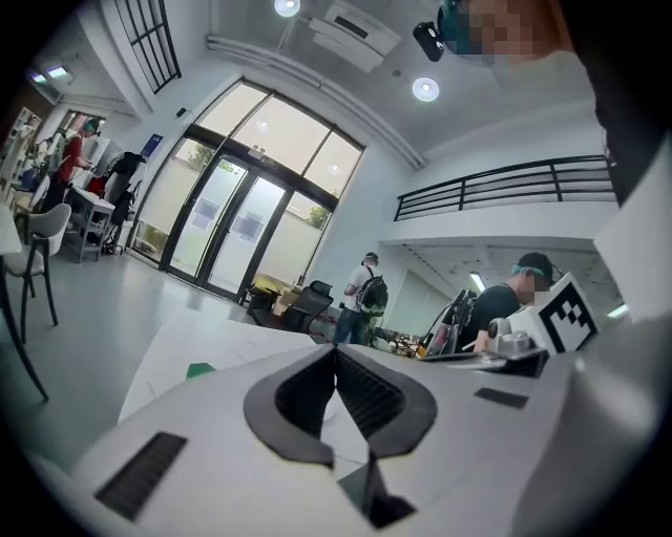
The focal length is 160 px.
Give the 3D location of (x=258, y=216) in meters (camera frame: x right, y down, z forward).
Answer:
(-1.405, -0.940, 2.701)

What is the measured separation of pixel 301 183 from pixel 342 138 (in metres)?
1.706

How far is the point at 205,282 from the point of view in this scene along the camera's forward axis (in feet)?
7.777

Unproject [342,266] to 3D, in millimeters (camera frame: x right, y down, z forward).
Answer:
(162, -5, 3172)

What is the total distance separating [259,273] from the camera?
9.222 ft

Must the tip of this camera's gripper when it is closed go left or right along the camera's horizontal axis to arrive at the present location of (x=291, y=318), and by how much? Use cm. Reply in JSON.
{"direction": "left", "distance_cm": 52.7}

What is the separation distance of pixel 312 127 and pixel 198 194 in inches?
109.52

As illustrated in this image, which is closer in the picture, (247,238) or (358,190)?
(247,238)

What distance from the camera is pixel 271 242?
2855 mm

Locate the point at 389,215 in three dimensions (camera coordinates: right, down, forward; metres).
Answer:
(1.288, -1.230, 3.557)

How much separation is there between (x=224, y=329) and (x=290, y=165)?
3281mm

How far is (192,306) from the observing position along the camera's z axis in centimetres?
173.9

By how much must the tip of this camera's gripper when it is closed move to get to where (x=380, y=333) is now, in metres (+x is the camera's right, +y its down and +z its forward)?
(1.107, 1.555, 3.504)

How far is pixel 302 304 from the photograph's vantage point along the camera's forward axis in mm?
1958

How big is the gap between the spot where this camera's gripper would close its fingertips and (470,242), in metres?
2.791

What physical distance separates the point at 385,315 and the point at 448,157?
4.091 metres

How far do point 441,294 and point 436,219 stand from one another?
3705 mm

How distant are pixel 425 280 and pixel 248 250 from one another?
4741 millimetres

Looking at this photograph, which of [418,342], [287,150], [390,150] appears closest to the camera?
[287,150]

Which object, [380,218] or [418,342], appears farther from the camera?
[418,342]

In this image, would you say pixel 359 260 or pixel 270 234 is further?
pixel 359 260

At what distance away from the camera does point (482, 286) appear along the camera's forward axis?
283.0 cm

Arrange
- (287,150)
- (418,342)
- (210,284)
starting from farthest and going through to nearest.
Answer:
(418,342) > (287,150) > (210,284)

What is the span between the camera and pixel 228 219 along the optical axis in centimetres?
246.1

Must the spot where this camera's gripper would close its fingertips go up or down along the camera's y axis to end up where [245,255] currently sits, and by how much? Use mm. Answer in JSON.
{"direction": "up", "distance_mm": 269}

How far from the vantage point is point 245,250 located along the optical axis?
104.72 inches

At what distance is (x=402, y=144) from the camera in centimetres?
312.9
